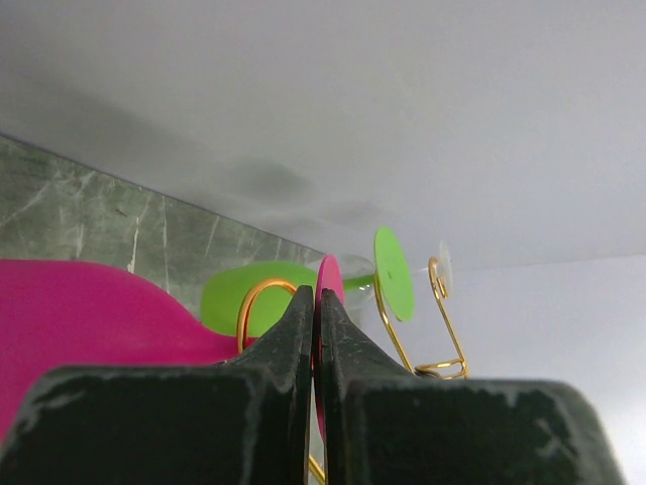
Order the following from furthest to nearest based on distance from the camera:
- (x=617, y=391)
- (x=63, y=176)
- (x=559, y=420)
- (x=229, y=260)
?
(x=617, y=391), (x=229, y=260), (x=63, y=176), (x=559, y=420)

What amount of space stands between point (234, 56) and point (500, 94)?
0.187 metres

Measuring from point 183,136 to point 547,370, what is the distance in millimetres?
779

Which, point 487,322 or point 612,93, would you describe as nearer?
point 612,93

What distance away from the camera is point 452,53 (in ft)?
0.793

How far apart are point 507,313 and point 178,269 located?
0.665 m

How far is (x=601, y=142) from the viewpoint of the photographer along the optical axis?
1.142ft

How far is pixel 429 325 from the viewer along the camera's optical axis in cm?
88.6

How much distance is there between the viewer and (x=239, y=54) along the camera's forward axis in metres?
0.243

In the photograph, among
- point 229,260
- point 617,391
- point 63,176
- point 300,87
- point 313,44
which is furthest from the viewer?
point 617,391

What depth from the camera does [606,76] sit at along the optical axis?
0.859 ft

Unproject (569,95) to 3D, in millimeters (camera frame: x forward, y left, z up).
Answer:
(281, -178, 108)

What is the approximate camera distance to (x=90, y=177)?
38.7 centimetres

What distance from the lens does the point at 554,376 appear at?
2.483 ft

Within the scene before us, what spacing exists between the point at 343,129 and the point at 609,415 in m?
0.744

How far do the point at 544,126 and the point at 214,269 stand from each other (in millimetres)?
404

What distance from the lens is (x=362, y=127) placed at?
1.087ft

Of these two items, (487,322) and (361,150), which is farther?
(487,322)

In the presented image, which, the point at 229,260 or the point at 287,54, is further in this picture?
the point at 229,260

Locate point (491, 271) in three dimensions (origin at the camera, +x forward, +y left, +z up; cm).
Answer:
(84.7, -36.4, -5.6)

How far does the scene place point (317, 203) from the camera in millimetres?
517

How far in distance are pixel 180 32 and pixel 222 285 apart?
19.8 centimetres

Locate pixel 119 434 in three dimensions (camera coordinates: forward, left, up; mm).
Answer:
(37, 19, -18)
